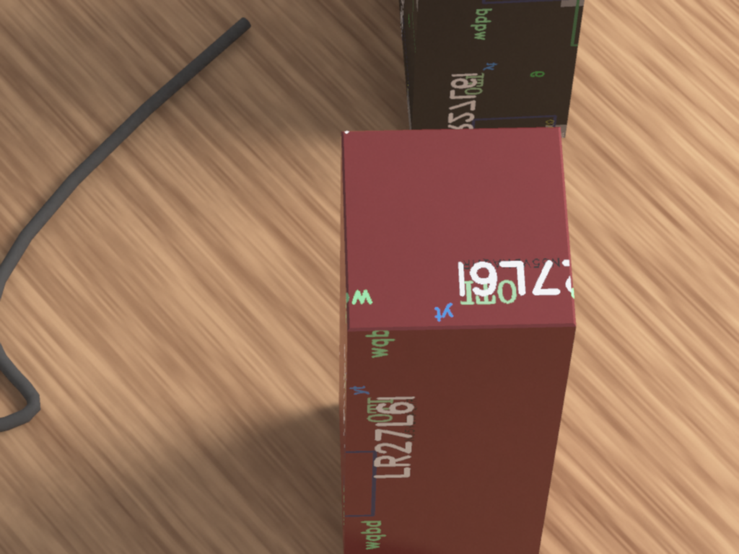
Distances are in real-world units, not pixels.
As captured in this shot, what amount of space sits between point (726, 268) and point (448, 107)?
0.126m

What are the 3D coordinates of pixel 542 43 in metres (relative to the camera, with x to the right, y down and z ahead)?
(0.066, -0.089, 1.026)

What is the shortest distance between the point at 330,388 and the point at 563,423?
0.089 m

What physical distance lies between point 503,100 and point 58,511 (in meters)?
0.236

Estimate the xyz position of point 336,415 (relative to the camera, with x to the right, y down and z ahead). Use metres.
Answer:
(-0.012, 0.052, 1.022)

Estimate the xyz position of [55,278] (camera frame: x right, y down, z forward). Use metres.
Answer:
(-0.122, 0.001, 1.050)

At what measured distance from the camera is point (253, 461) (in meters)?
1.012

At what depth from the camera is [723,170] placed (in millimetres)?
1079

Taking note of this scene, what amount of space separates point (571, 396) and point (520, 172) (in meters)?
0.193

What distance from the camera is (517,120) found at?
3.517 feet

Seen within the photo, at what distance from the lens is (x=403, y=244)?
839mm

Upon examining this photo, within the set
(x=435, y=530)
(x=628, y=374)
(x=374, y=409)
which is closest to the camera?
(x=374, y=409)

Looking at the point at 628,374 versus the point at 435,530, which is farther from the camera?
the point at 628,374

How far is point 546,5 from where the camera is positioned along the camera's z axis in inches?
39.56

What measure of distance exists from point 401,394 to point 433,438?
0.033 m

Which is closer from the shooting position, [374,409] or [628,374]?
[374,409]

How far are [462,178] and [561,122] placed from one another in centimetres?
23.0

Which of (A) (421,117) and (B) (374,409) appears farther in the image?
(A) (421,117)

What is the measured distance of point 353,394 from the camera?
86.1cm

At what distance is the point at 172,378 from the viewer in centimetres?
102.9

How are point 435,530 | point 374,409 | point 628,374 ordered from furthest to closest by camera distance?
point 628,374 → point 435,530 → point 374,409

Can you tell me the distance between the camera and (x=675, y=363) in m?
1.035

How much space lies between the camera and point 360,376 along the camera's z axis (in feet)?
2.789
